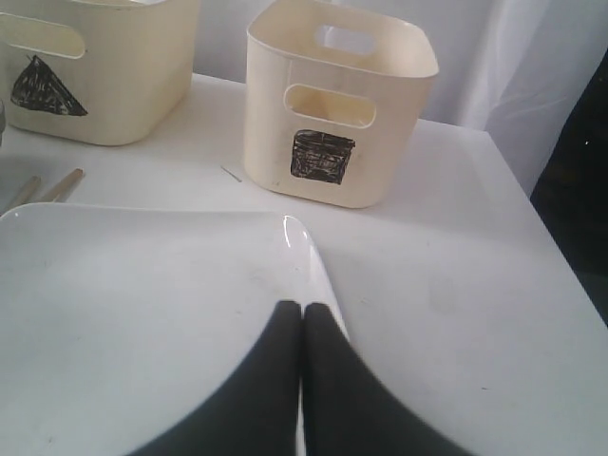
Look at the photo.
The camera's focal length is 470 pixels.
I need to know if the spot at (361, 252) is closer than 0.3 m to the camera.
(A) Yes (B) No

B

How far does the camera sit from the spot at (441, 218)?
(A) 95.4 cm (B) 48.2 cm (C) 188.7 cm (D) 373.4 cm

B

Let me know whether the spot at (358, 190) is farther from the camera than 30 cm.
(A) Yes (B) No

A

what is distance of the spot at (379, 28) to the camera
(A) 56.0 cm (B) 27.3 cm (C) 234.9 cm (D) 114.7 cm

A

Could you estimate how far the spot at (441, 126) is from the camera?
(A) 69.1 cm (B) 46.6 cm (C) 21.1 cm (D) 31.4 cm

A

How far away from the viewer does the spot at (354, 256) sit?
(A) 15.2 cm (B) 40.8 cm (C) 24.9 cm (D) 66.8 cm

B

